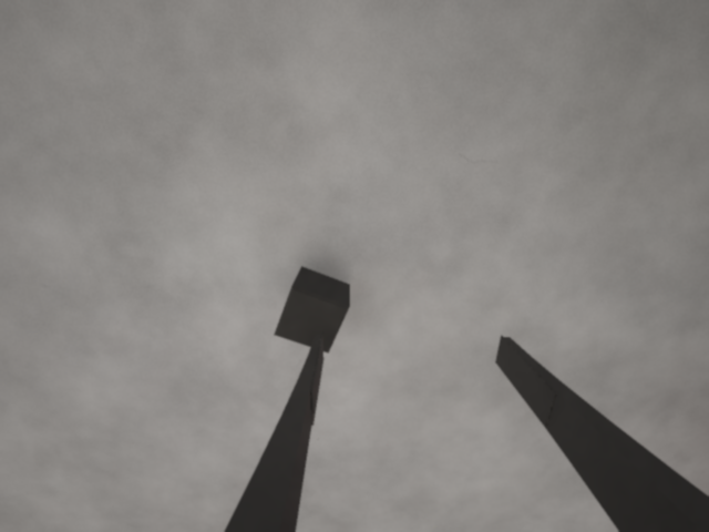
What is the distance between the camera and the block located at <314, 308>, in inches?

5.1 in

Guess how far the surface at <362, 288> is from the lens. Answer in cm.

15.7 cm

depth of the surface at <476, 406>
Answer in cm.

18.6 cm

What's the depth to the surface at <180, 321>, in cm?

16.3 cm

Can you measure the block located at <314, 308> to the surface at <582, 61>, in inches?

6.3 in

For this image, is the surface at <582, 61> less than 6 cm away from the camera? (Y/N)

N

